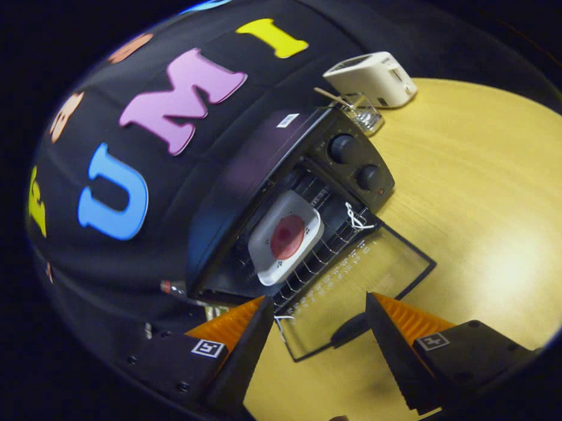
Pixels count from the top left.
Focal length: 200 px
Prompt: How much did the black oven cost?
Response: The photo doesn't show its price, so I can't tell.

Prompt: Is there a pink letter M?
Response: Yes, there is.

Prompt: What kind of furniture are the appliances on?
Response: Table

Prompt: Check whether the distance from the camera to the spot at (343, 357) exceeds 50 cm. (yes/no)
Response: No.

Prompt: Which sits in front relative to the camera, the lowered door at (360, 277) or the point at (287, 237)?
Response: The lowered door.

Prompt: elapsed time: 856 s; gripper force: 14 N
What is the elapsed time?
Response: 856 s

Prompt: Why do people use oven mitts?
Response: They protect hands from burns when handling hot dishes.

